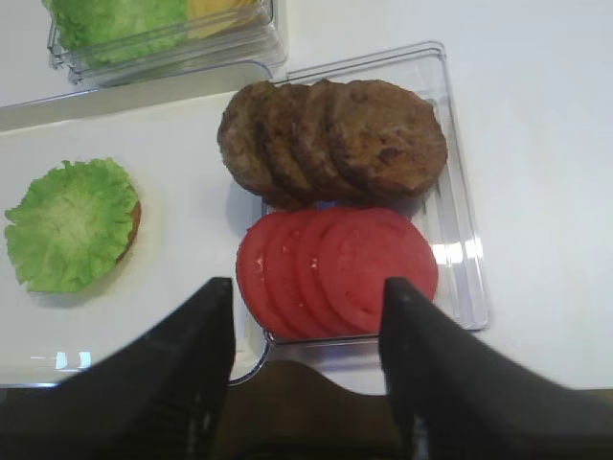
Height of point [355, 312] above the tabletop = 4 cm.
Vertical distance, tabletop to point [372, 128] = 5 cm.
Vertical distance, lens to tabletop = 32 cm.
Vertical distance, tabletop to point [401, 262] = 2 cm.
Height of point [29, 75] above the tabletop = 0 cm.
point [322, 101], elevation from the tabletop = 6 cm.
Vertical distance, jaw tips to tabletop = 20 cm.
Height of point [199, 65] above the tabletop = 2 cm.
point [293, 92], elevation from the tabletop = 6 cm.
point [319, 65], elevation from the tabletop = 0 cm.
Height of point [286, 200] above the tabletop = 5 cm.
